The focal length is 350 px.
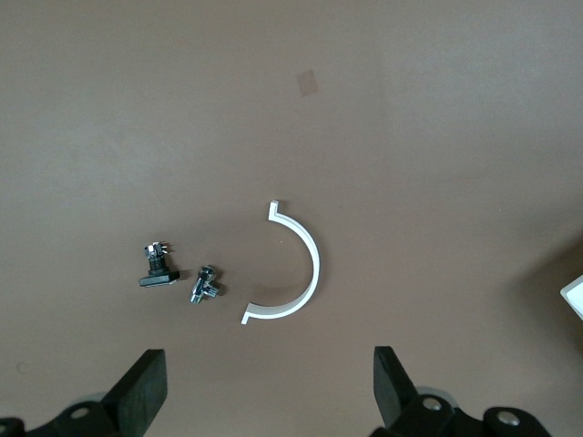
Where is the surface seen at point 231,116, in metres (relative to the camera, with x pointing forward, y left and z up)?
(0.492, 0.087, 0.147)

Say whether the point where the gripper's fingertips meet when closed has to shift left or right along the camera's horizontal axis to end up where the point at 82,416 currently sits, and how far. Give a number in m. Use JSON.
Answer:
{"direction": "left", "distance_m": 0.051}

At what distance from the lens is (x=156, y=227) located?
540 mm

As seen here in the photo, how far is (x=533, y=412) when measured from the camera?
0.538 metres

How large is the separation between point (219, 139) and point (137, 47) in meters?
0.169

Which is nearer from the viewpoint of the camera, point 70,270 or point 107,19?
point 107,19

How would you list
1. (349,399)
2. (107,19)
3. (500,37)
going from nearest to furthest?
(500,37), (107,19), (349,399)

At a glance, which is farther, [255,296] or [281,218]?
[255,296]

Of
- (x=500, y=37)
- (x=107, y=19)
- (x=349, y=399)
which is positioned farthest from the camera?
(x=349, y=399)

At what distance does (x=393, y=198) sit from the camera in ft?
1.615

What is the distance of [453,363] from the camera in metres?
0.535

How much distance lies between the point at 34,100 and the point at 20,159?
0.095 m

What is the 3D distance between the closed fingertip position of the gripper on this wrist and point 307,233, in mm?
349

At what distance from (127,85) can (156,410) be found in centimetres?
48.7

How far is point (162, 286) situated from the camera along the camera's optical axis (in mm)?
560

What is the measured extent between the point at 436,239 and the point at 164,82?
0.443 metres

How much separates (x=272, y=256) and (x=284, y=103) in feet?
0.720

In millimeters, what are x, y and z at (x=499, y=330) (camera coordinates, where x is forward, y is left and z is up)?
(516, -302, -160)

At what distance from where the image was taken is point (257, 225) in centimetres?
52.2

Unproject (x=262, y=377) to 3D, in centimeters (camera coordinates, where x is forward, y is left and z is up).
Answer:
(57.6, 5.2, -25.4)

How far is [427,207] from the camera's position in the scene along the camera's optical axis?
49.0cm

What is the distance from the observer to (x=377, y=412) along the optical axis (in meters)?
0.569

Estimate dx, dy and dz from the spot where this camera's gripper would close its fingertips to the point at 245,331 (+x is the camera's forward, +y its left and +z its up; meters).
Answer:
(0.398, 0.068, -0.112)

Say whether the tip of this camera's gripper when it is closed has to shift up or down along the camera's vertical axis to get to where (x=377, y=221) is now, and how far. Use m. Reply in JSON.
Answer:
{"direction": "up", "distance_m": 0.063}

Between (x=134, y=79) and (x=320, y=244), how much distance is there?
35.4 cm

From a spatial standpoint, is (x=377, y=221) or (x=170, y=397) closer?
(x=377, y=221)

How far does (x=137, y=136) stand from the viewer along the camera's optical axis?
512 millimetres
